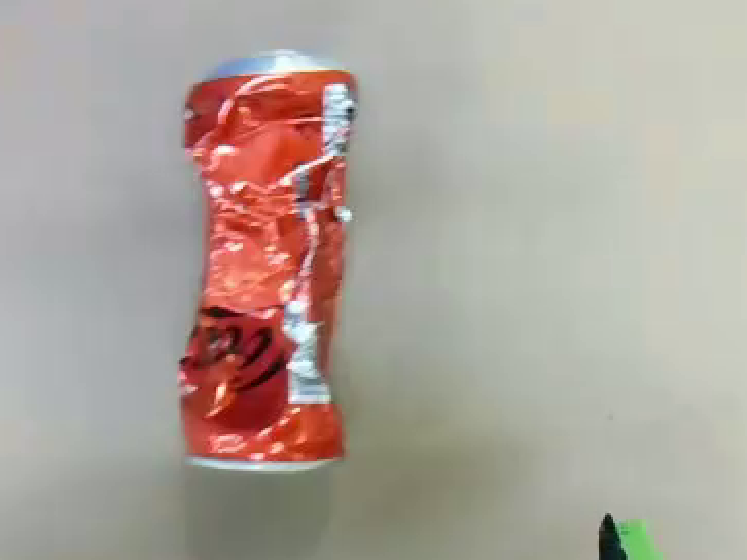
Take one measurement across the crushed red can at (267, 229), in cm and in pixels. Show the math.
Real size ≈ 12.1 cm
Edges: (261, 470), (272, 52)
Apparent size = sqrt((272 - 261)^2 + (470 - 52)^2) = 418 px
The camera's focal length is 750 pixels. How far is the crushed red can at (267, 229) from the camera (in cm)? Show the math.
Depth = focal length * real size / apparent size = 750 * 12.1 / 418 = 21.7 cm
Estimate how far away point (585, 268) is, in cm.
25.6
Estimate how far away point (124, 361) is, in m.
0.258
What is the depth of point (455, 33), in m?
0.249
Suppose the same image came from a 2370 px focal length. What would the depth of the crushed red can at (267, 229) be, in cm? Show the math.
Depth = focal length * real size / apparent size = 2370 * 12.1 / 418 = 68.6 cm
